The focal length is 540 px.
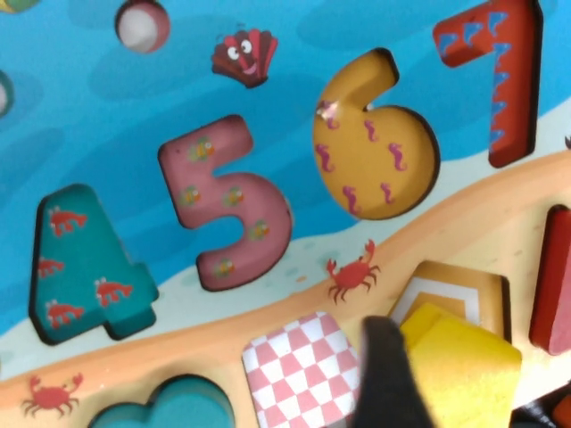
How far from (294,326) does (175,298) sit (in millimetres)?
29

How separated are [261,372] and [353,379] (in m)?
0.02

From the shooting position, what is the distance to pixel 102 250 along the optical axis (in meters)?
0.12

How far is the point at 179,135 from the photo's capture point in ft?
0.40

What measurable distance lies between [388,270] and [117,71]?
7.5cm

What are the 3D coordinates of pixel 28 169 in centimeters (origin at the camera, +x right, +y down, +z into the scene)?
(-5.6, -1.1, 11.8)

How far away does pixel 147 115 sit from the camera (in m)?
0.12

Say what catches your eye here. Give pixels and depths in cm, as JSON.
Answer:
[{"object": "board", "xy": [116, 107], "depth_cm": 11.8}]

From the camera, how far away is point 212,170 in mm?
123

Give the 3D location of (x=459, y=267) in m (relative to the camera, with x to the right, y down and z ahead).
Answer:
(0.042, 0.012, 0.132)

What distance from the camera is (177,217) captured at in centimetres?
12.2

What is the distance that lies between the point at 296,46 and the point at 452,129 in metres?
0.04

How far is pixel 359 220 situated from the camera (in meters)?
0.12

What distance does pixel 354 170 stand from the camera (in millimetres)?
127

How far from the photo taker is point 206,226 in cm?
12.3
